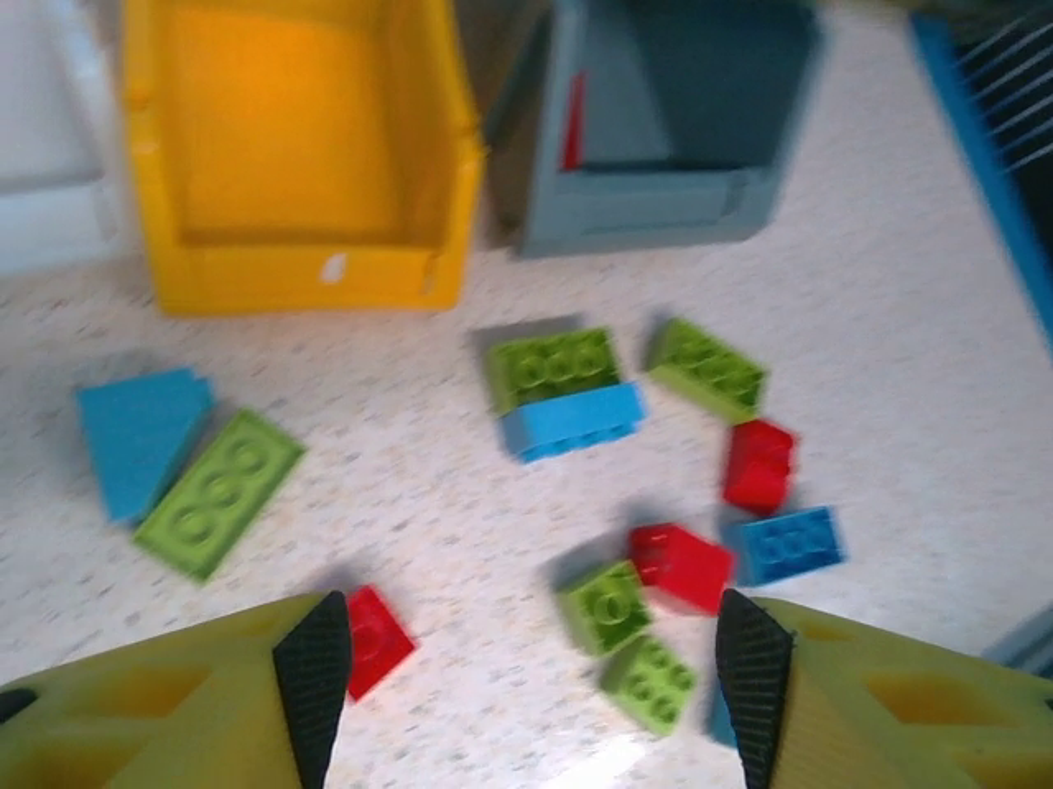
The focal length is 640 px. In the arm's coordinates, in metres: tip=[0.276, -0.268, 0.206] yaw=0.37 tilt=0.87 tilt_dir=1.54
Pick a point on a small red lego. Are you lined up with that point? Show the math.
Small red lego: at (375, 638)
Going straight down, the gripper lands at: (341, 607)
Gap right in the image ≈ 0.011 m
Gap up in the image ≈ -0.012 m
Image right, in the arm's axes = (cos(yaw), sin(yaw)) = (cos(0.37), sin(0.37)) = (0.932, 0.362)
Image up, in the arm's axes = (-sin(yaw), cos(yaw)) = (-0.362, 0.932)
Move = gap right * image right + gap up * image up = 0.011 * (0.932, 0.362) + (-0.012) * (-0.362, 0.932) = (0.015, -0.007) m
Target = tip + move = (0.276, -0.268) + (0.015, -0.007) = (0.291, -0.275) m
Distance to move = sqrt(0.015^2 + (-0.007)^2) = 0.017 m
Lined up (within 0.02 m)? 0.017 < 0.02, so yes
